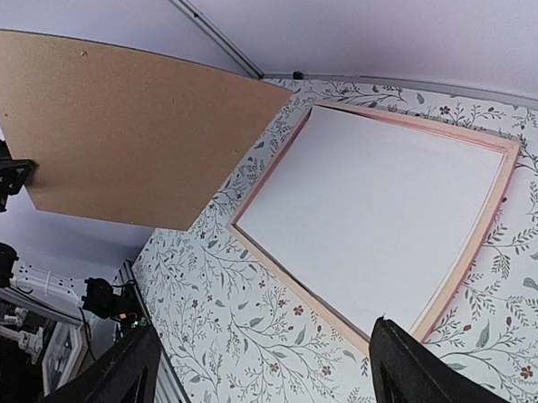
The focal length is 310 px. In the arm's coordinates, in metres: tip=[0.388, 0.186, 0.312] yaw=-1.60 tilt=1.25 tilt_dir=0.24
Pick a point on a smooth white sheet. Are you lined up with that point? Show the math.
Smooth white sheet: pixel (367, 210)
Where the gripper would land, going straight down: (433, 362)
Error right in the picture ~ -0.040 m
Error up in the picture ~ 0.237 m
Picture right, in the arm's axes = (cos(yaw), sin(yaw)) = (cos(-1.60), sin(-1.60)) = (-0.029, -1.000)
Picture up, in the arm's axes = (-sin(yaw), cos(yaw)) = (1.000, -0.029)
Move = error right * picture right + error up * picture up = -0.040 * (-0.029, -1.000) + 0.237 * (1.000, -0.029) = (0.238, 0.033) m
Target = tip + move = (0.388, 0.186) + (0.238, 0.033) = (0.626, 0.219) m
Distance to move = sqrt(0.238**2 + 0.033**2) = 0.240 m
Lined up (within 0.02 m)? 0.240 >= 0.02, so no
